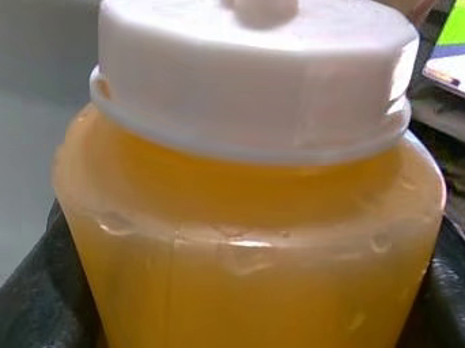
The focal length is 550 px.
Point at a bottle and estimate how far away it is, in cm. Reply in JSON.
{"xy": [252, 196], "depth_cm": 5.7}
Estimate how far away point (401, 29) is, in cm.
6.4
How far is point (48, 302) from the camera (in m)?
0.060
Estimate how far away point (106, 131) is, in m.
0.066
